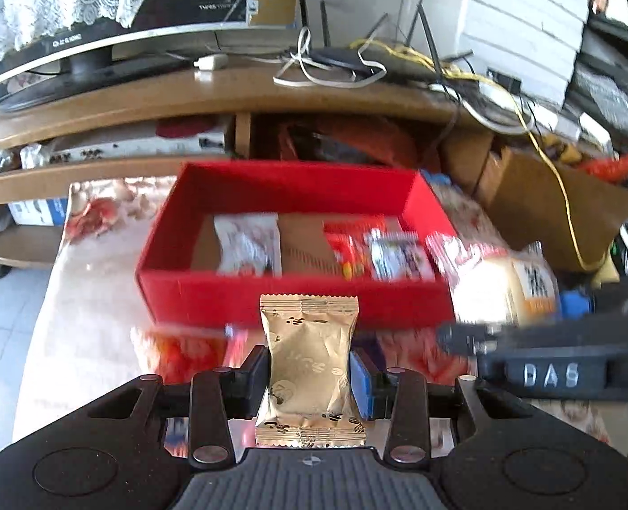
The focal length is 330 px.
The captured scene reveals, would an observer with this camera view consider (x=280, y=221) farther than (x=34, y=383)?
Yes

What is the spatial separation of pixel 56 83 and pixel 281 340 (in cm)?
77.4

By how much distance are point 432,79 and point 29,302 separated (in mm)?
960

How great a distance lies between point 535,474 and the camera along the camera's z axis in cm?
4.3

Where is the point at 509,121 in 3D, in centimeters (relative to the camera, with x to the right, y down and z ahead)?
(33.7, -23.8, 47.6)

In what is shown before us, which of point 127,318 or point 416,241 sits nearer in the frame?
point 127,318

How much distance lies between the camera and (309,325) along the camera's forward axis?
15.4cm

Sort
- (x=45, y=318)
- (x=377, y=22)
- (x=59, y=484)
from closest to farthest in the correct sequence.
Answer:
1. (x=59, y=484)
2. (x=45, y=318)
3. (x=377, y=22)

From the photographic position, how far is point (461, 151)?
1.956 ft

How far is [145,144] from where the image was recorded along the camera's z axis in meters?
0.429

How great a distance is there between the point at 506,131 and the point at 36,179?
755mm

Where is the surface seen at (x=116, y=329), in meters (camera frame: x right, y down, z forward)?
(-0.181, 0.065, 0.262)

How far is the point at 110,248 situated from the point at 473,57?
0.852 meters

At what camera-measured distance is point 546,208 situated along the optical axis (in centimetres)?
50.4

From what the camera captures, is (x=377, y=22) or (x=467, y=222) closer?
(x=467, y=222)

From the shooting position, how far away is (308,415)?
0.134 metres

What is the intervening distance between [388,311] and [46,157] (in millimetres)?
560

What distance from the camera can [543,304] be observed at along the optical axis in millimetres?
149

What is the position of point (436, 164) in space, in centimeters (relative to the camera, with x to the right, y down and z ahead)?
(24.7, -18.6, 62.8)

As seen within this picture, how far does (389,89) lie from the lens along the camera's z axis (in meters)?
0.471

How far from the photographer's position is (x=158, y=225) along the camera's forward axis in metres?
0.270

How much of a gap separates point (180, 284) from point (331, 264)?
169 mm

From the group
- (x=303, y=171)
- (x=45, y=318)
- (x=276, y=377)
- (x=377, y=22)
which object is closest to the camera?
(x=276, y=377)
